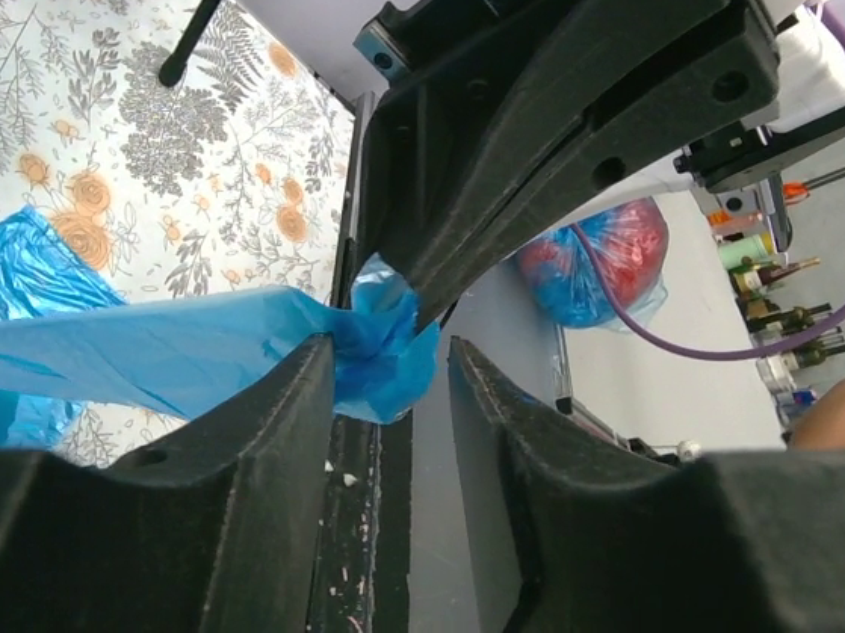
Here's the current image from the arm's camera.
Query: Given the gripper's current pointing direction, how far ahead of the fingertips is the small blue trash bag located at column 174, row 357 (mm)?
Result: Approximately 5 millimeters.
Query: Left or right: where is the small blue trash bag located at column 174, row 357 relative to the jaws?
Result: Looks like left.
